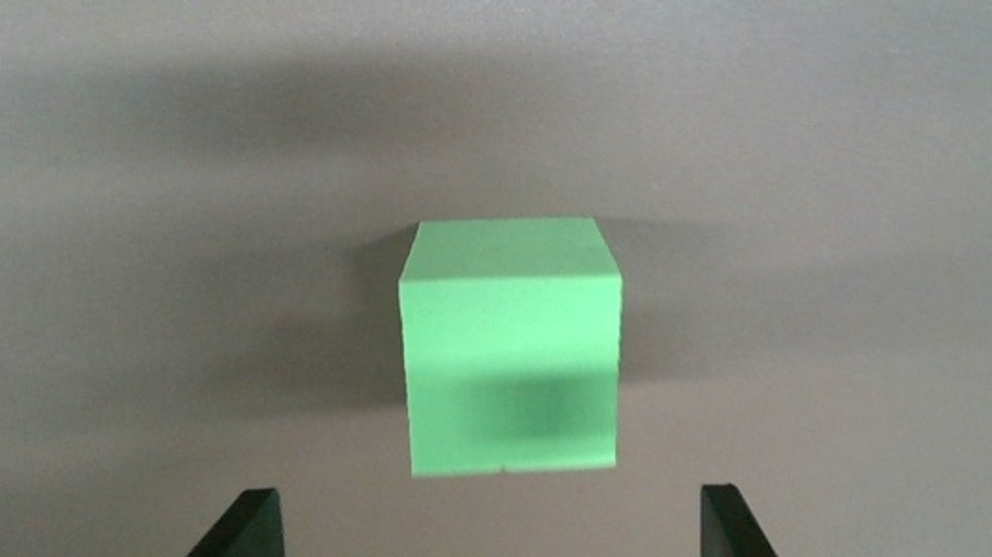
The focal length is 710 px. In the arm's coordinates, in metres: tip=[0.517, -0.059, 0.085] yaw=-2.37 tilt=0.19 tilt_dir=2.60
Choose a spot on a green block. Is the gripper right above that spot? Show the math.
Green block: at (509, 346)
Spot straight below the gripper: (494, 428)
Error right in the image ≈ 0.005 m
Error up in the image ≈ 0.023 m
Image right, in the arm's axes = (cos(yaw), sin(yaw)) = (cos(-2.37), sin(-2.37)) = (-0.717, -0.697)
Image up, in the arm's axes = (-sin(yaw), cos(yaw)) = (0.697, -0.717)
Move = error right × image right + error up × image up = 0.005 × (-0.717, -0.697) + 0.023 × (0.697, -0.717) = (0.012, -0.020) m
Target = tip + move = (0.517, -0.059) + (0.012, -0.020) = (0.529, -0.079) m
Length of the move = √(0.012² + (-0.020)²) = 0.023 m
Lined up (within 0.02 m)? 0.023 ≥ 0.02, so no
